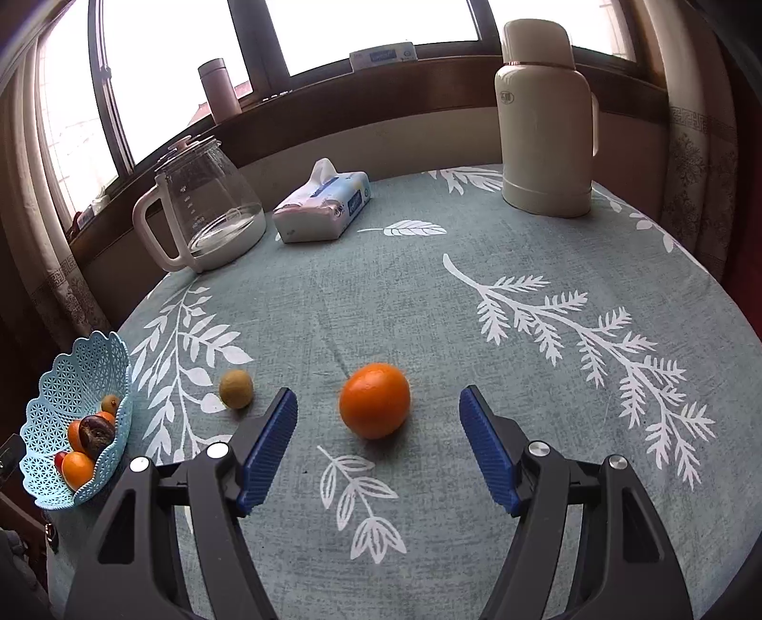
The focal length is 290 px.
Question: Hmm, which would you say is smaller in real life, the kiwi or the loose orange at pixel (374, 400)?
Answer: kiwi

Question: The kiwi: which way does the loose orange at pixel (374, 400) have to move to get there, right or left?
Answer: left

